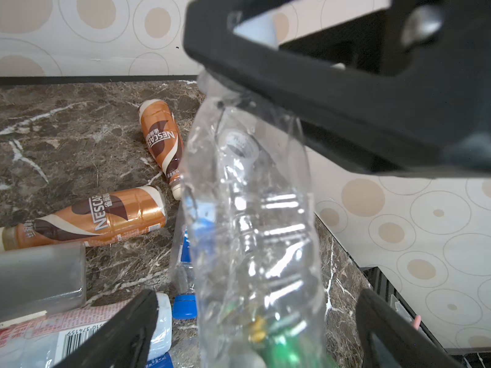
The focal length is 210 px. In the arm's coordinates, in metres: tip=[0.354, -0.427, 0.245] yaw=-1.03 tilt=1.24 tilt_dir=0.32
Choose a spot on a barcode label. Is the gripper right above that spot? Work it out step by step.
Barcode label: at (72, 338)
Going straight down, the gripper lands at: (253, 302)
Error right in the picture ≈ -0.070 m
Error up in the picture ≈ 0.000 m
Picture right, in the arm's axes = (cos(yaw), sin(yaw)) = (cos(-1.03), sin(-1.03)) = (0.515, -0.857)
Picture up, in the arm's axes = (-sin(yaw), cos(yaw)) = (0.857, 0.515)
Move = error right · picture right + error up · picture up = -0.070 · (0.515, -0.857) + 0.000 · (0.857, 0.515) = (-0.036, 0.060) m
Goal = tip + move = (0.354, -0.427) + (-0.036, 0.060) = (0.318, -0.367) m
Length of the move = √((-0.036)² + 0.060²) = 0.070 m
Lined up (within 0.02 m)? 0.070 ≥ 0.02, so no
